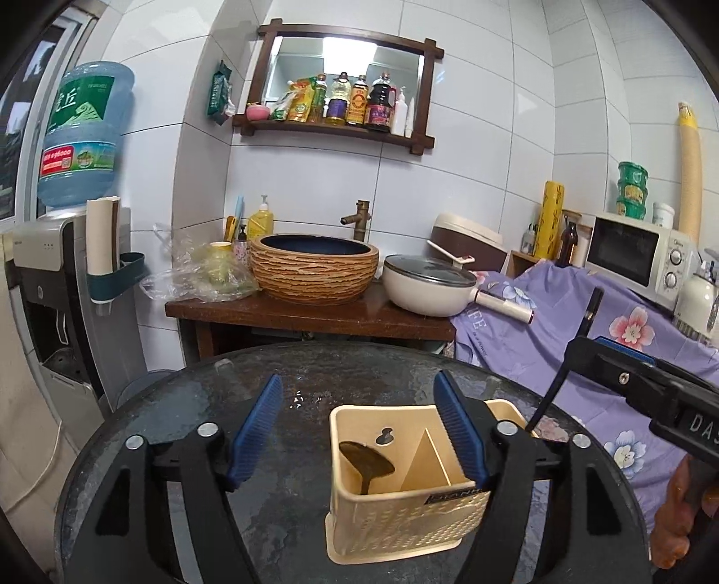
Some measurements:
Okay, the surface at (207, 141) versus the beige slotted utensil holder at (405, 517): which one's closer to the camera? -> the beige slotted utensil holder at (405, 517)
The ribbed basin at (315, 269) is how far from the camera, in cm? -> 65.5 centimeters
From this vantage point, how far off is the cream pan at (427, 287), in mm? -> 692 millimeters
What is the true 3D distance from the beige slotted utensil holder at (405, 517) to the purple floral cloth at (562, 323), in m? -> 0.848 meters
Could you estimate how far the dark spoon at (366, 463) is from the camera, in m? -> 0.179 meters
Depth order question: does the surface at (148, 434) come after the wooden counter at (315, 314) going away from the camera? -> no
